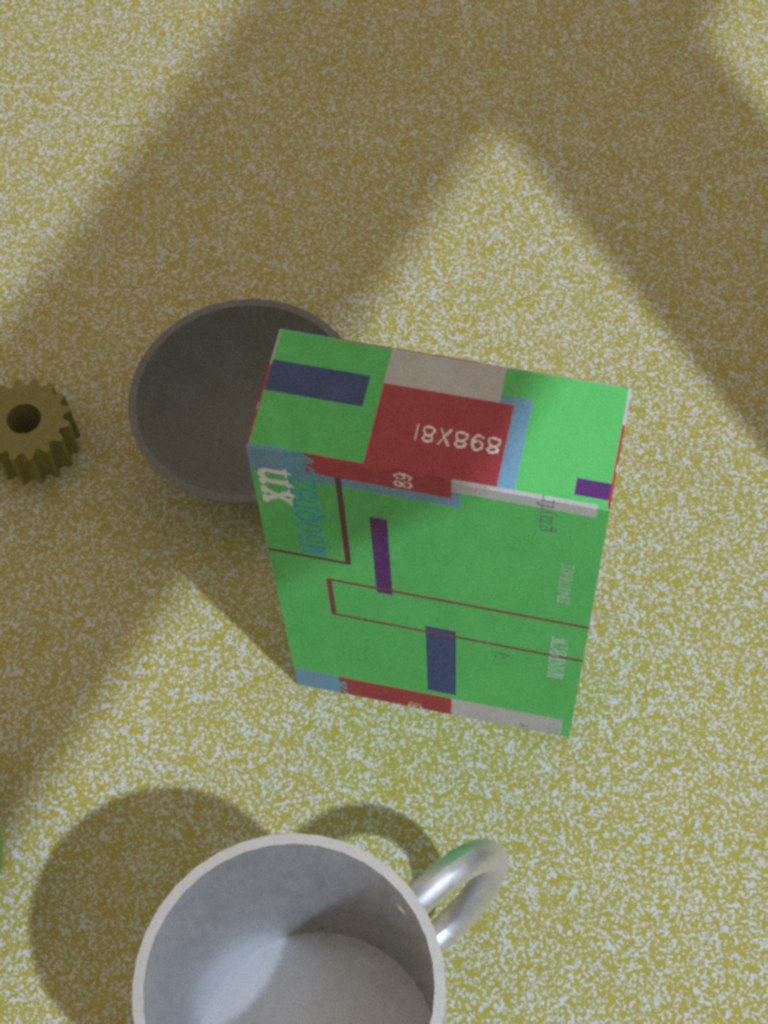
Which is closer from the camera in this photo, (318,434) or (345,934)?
(318,434)

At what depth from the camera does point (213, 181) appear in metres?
0.736

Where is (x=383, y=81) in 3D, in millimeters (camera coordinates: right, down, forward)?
(0, -186, 757)

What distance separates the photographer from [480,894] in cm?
55.0

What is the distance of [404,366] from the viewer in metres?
0.481

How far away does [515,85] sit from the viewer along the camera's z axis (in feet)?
2.471

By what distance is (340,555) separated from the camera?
1.715 feet

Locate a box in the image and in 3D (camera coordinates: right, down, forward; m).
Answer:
(435, 524), at (0.014, 0.004, 0.490)

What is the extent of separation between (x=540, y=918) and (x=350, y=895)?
0.288 ft

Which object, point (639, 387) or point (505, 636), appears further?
point (639, 387)

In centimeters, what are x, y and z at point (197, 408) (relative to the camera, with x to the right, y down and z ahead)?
(-7.3, -4.0, 68.1)

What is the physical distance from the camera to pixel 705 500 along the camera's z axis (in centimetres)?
66.0

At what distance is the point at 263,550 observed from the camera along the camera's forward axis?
657mm

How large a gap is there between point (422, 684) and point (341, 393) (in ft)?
0.519

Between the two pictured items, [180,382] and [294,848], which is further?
[180,382]

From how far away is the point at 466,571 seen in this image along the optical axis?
20.20 inches

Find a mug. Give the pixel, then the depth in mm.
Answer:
(309, 935), 588 mm

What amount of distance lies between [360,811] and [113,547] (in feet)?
0.460

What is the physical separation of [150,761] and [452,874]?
15.8 cm
